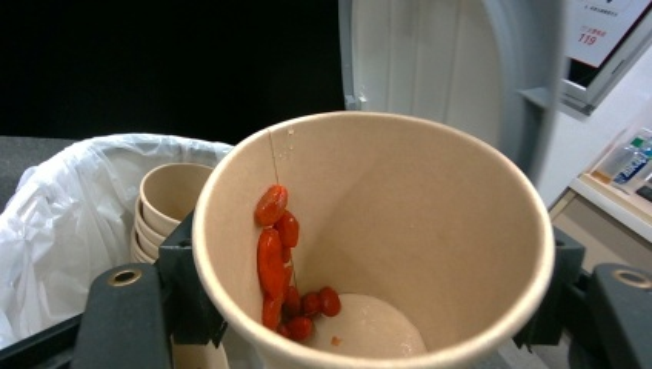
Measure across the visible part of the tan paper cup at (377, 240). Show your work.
True size ≈ 7.0 cm
Edges: (192, 240), (552, 240)
Size in the image = 552 − 192 = 360 px
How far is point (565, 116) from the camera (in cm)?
120.4
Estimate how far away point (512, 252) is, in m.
0.075
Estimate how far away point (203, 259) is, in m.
0.062
